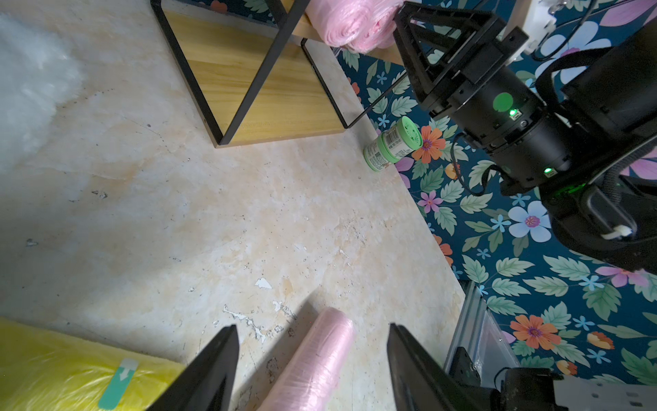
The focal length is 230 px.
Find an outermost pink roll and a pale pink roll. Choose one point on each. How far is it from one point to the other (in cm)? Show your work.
Outermost pink roll: pixel (306, 383), depth ≈ 21.9 cm
Pale pink roll: pixel (338, 17), depth ≈ 17.7 cm
Difference in the image plane ≈ 29.4 cm
Depth difference = 21.9 − 17.7 = 4.2 cm
Distance = √(difference in the image plane² + depth difference²) = √(29.4² + 4.2²) = 29.7 cm
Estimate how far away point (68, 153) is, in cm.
20.7
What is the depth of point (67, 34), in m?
0.242
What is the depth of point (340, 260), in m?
0.363
